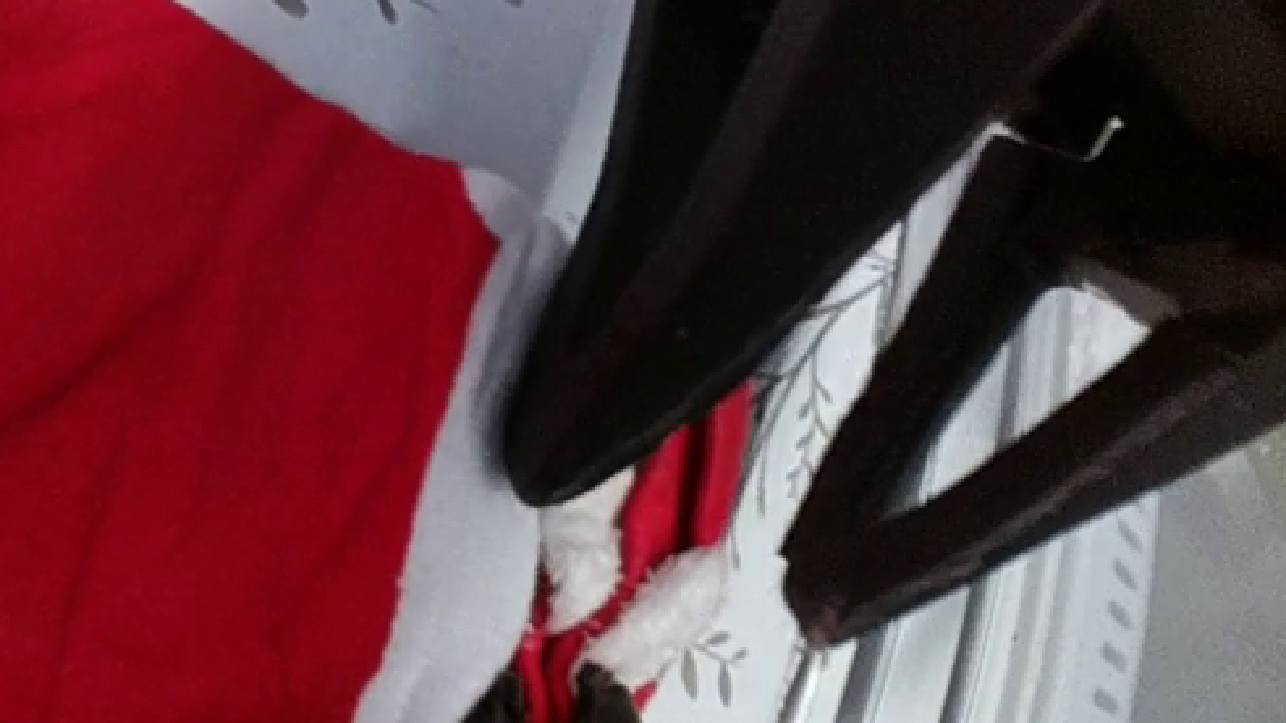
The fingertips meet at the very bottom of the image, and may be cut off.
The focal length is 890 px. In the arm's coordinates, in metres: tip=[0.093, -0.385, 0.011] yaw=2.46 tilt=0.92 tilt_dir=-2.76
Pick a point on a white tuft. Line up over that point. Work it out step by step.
White tuft: pixel (671, 611)
Spot straight below the gripper: (547, 717)
Offset right in the image ≈ 0.009 m
Offset up in the image ≈ 0.013 m
Image right, in the arm's axes = (cos(yaw), sin(yaw)) = (cos(2.46), sin(2.46)) = (-0.777, 0.630)
Image up, in the arm's axes = (-sin(yaw), cos(yaw)) = (-0.630, -0.777)
Move = offset right × image right + offset up × image up = 0.009 × (-0.777, 0.630) + 0.013 × (-0.630, -0.777) = (-0.015, -0.004) m
Goal = tip + move = (0.093, -0.385) + (-0.015, -0.004) = (0.078, -0.389) m
Distance to move = √((-0.015)² + (-0.004)²) = 0.016 m
Lined up before moving (within 0.02 m)? 0.016 < 0.02, so yes
